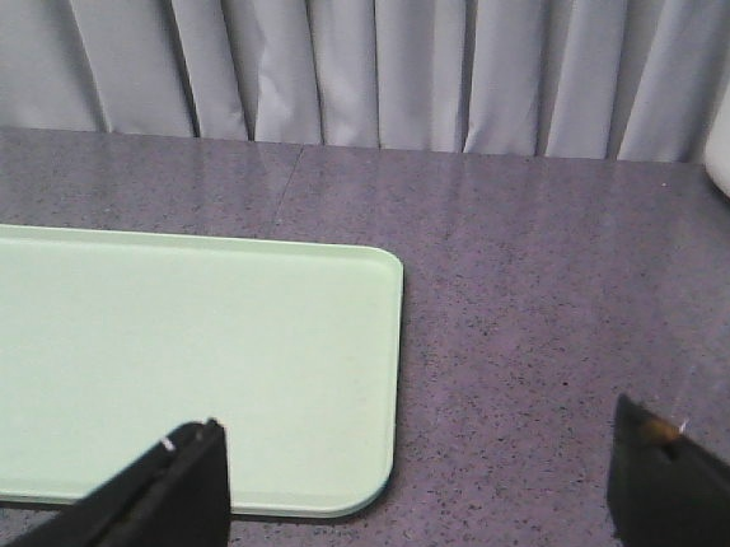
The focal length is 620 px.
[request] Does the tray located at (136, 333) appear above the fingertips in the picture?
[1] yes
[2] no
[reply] 1
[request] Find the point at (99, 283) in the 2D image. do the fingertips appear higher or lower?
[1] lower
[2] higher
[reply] 1
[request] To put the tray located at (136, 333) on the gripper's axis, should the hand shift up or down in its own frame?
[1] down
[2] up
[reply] 1
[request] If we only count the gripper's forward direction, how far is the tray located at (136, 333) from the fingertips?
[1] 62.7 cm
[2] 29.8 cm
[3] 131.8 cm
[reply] 2
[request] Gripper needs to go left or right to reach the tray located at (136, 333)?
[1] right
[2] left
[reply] 2
